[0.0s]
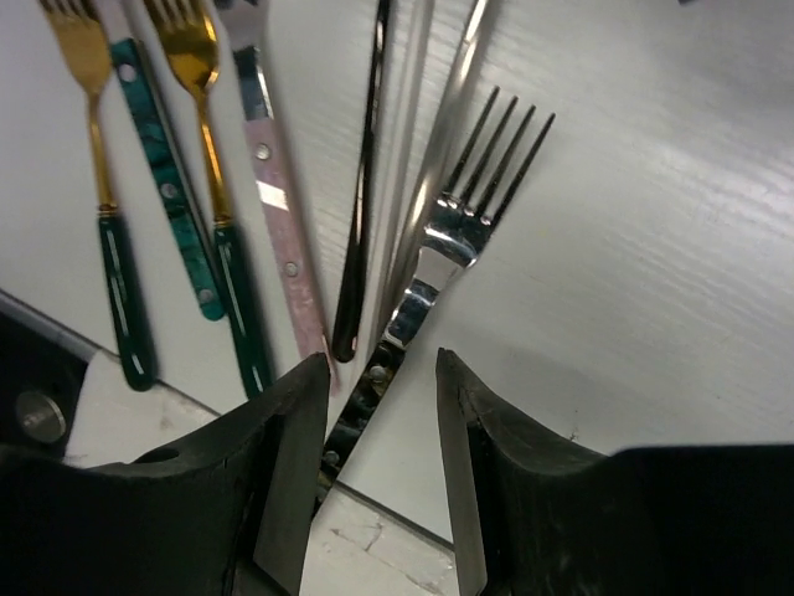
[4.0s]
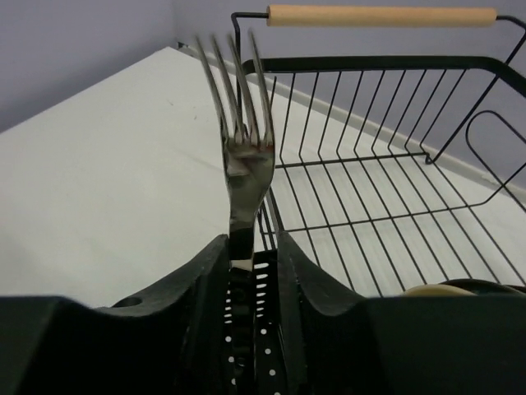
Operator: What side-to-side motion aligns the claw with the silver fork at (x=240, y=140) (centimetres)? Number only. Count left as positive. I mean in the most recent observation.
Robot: 0.3
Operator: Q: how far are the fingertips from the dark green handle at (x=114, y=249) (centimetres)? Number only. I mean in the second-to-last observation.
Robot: 14.4
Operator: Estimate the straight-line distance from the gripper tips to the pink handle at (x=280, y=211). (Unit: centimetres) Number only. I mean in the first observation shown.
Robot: 8.1
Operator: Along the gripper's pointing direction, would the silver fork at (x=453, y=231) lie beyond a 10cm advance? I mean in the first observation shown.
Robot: no
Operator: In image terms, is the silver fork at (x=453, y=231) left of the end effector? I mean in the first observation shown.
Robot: no
